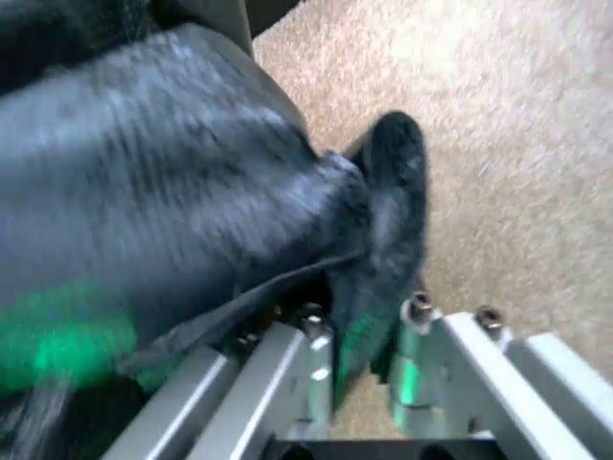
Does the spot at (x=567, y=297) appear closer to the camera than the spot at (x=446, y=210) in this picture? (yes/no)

yes

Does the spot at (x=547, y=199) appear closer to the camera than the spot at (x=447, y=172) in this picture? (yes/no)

yes

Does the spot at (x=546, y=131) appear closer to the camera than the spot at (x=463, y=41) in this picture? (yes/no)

yes

